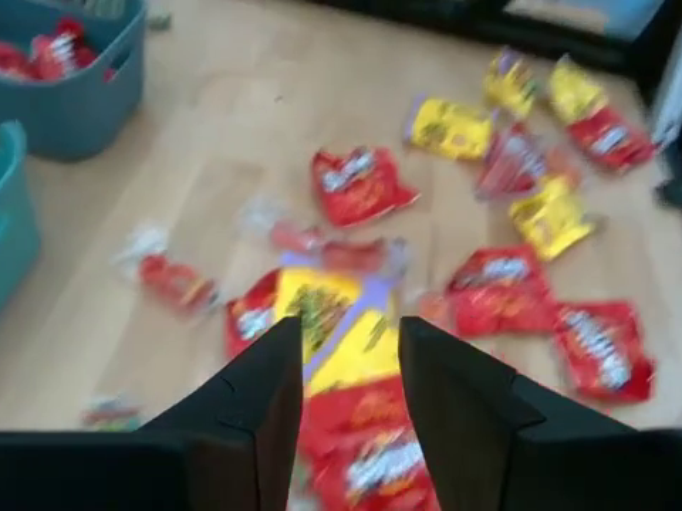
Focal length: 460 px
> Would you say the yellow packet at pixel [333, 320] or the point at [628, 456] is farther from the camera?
the yellow packet at pixel [333, 320]
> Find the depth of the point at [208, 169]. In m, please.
0.364 metres
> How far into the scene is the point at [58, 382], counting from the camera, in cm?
24.8 centimetres
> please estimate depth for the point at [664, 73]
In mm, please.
538 millimetres
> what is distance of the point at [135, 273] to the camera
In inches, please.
11.6 inches
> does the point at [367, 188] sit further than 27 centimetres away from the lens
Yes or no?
yes
